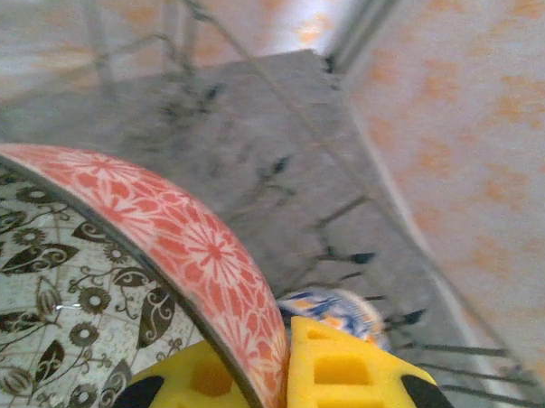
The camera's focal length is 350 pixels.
Input: How far away from the viewer does the spot at pixel column 476, row 73 sit? Tell me briefly.
Output: 366 mm from the camera.
Input: What is the direct line distance between the spot at pixel column 199, row 159 and the spot at pixel column 476, row 73? Tell me briefly.
Output: Around 311 mm.
Input: What depth would a depth sensor at the camera report for the spot at pixel column 199, row 159? Tell me briefly.
Output: 391 mm.
Input: Quick one: depth of the spot at pixel column 407, row 383? Tell me briefly.
Output: Estimated at 60 mm.
Input: How far into the scene is the spot at pixel column 344, row 34, counting from the camera? Tell me briefly.
Output: About 479 mm.
Input: depth from camera for the spot at pixel column 465, row 190
Tell me briefly.
Output: 423 mm from the camera.
Input: How far from the camera would you say the spot at pixel column 505, row 200 is? Tell me briefly.
Output: Approximately 382 mm.
Input: Estimate depth: the spot at pixel column 56, row 52. Tell me briefly.
Output: Estimated at 333 mm.
